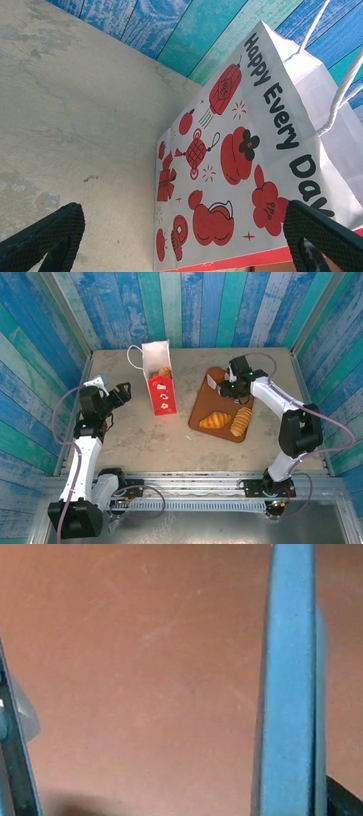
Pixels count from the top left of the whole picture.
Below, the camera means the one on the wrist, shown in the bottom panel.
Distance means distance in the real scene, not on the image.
The spot at (x=285, y=732) to the spot at (x=69, y=671), how far? Around 13.0 cm.
Could you estimate how far the spot at (x=69, y=671) is from the camera? Around 19.7 cm.
Does the spot at (x=26, y=692) sit beyond the 40 cm mark from the camera? No.
Is the spot at (x=299, y=607) in excess of 3 cm from the lens? Yes.
Tell me the distance from the viewpoint to the spot at (x=285, y=732). Around 8.0 cm.
Depth of the spot at (x=144, y=558) from the viewer? Around 18.9 cm.
